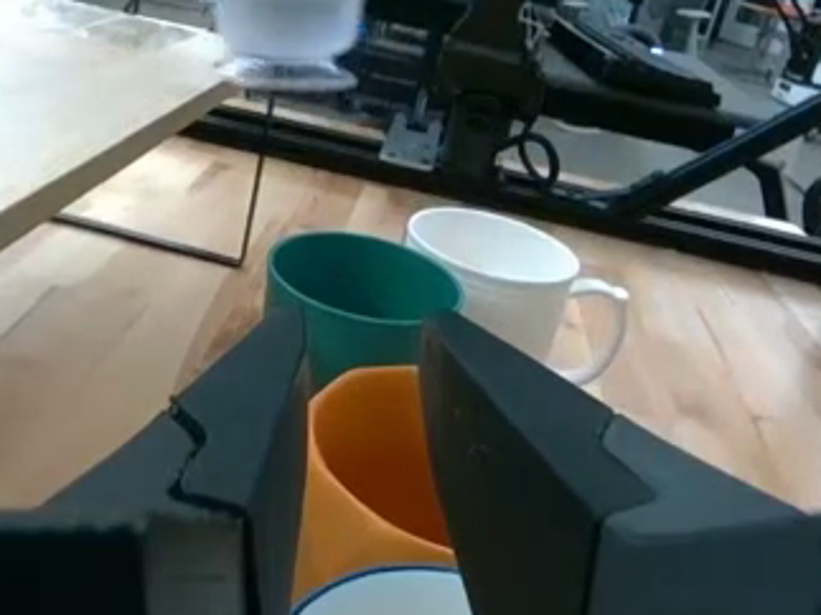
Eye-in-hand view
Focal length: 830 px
Query: Relative to my fingertips, how far to the side is the handle at 585,288 in centimetres? A rough figure will do. Say it as you would aloud.
Result: Right fourteen centimetres
Query: left or right to line up w/ the white mug at 514,268?
Result: Right
Query: Is the dark green cup within a radius of 20 centimetres around the gripper fingertips?
Result: No
Query: Determine the axial distance between the fingertips and the white mug at 514,268. (Unit: centimetres) A rough figure will do. Say it as you would aloud.
Result: Twenty-nine centimetres
